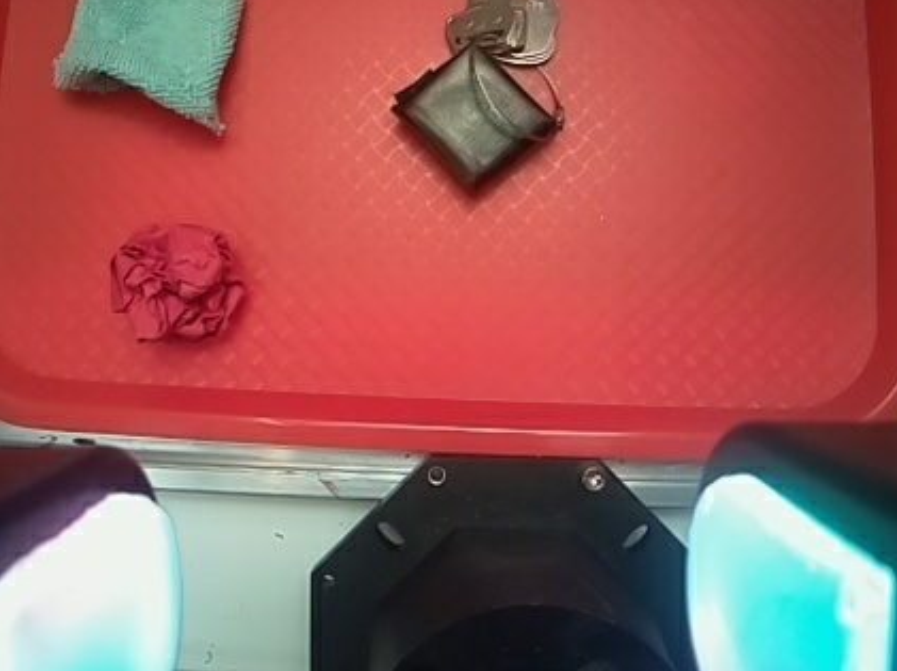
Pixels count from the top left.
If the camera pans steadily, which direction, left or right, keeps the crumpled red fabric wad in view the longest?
left

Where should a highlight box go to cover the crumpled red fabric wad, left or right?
left

